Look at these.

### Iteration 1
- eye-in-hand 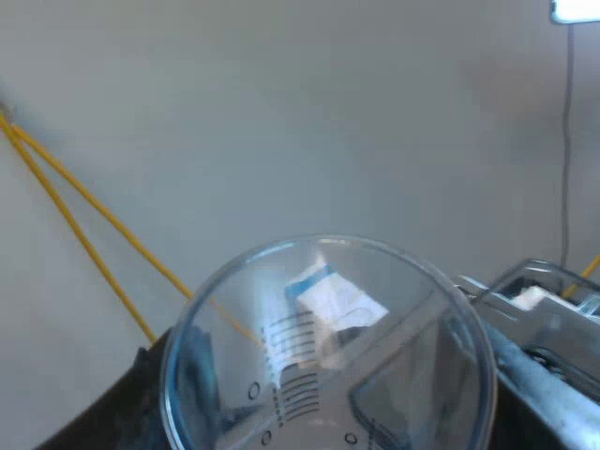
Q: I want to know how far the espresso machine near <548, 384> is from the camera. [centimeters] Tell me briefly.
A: About 8.8 cm.
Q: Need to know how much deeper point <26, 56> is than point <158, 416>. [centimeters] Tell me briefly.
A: Around 70.0 cm deeper.
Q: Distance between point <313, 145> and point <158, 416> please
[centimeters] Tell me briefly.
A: Straight line: 95.2 cm.
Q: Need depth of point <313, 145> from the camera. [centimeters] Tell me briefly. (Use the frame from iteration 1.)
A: 101.5 cm.
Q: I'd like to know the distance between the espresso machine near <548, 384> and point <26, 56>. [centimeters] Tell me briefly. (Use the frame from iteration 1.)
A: Close to 85.7 cm.

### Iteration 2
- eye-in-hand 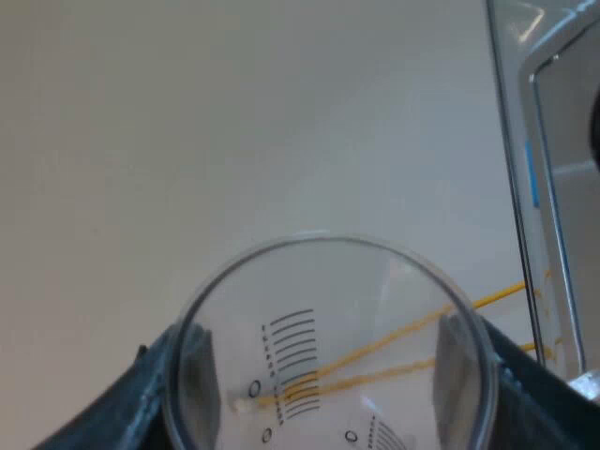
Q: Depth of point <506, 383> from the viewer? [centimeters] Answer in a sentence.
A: Point <506, 383> sits about 8.8 cm away.

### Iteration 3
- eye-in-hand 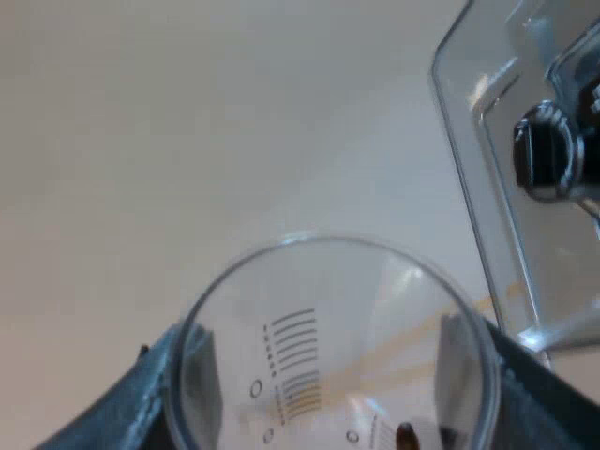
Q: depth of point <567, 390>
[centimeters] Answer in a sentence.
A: It's 8.6 cm away.
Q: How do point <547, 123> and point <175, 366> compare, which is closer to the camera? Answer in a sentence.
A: The closer one is point <175, 366>.

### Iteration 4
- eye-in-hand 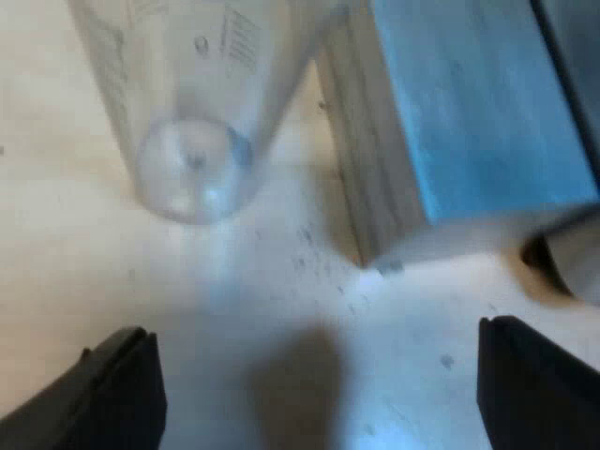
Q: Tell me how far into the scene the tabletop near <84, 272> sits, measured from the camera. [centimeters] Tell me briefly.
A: 16.8 cm, roughly.
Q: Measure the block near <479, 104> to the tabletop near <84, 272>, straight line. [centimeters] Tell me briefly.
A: Close to 12.1 cm.
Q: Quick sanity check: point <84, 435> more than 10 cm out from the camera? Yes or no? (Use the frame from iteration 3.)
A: No.
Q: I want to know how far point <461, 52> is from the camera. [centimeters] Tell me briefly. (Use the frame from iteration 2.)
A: Roughly 60.9 cm.
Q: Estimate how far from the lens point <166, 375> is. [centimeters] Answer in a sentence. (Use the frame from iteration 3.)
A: The camera is 9.2 cm from point <166, 375>.
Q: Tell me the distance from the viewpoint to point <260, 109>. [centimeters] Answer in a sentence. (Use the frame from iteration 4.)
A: The camera is 19.6 cm from point <260, 109>.
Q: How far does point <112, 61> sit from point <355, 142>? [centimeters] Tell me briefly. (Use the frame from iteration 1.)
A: Somewhere around 43.3 cm.
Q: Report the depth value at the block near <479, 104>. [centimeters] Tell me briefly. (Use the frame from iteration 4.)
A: Around 15.3 cm.
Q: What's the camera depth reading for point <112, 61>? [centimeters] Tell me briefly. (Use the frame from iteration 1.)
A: Roughly 85.1 cm.
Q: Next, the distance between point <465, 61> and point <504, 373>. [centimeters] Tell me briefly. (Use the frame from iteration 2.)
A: Around 57.6 cm, point to point.
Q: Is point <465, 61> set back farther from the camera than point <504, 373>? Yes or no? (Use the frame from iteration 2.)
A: Yes.
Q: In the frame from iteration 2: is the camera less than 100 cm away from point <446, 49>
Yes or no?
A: Yes.
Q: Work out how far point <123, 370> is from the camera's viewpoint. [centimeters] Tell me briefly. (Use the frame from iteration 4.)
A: Estimated at 9.6 cm.
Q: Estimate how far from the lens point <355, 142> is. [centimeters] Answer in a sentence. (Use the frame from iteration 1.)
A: I'd estimate 104.4 cm.
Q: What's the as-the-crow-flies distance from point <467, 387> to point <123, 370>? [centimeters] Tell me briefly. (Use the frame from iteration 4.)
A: Approximately 12.1 cm.
